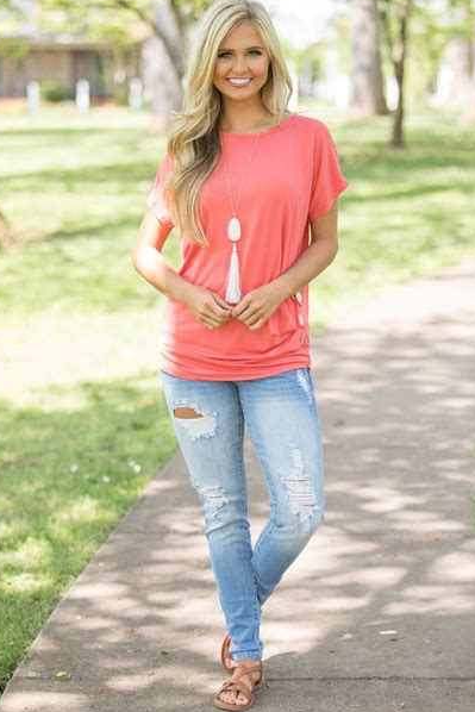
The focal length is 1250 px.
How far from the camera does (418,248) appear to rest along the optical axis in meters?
12.3

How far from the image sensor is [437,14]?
40.9 metres

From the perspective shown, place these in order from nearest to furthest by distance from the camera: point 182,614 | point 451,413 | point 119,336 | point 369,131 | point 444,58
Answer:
point 182,614
point 451,413
point 119,336
point 369,131
point 444,58

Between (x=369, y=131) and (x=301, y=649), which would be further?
(x=369, y=131)

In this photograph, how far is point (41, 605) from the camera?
14.8 ft

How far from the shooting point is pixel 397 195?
15.1 m

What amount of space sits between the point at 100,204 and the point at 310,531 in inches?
477

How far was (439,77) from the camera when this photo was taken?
199 ft

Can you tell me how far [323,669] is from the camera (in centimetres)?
390

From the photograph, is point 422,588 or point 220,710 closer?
point 220,710

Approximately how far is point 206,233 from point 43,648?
155 cm

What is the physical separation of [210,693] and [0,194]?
1339 centimetres

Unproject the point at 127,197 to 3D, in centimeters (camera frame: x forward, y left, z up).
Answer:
(1584, 139, 201)

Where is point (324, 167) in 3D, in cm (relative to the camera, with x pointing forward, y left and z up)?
(351, -24, 53)

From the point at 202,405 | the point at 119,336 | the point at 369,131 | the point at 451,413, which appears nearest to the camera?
the point at 202,405

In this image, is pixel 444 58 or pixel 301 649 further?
pixel 444 58

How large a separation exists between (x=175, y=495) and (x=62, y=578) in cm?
103

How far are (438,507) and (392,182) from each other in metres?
11.2

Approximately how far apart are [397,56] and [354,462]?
13.0 meters

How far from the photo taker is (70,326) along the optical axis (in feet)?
30.4

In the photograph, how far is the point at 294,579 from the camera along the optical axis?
469 centimetres

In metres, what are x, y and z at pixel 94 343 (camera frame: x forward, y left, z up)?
(8.77, 1.00, 0.09)

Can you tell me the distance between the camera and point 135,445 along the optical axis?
6.47m
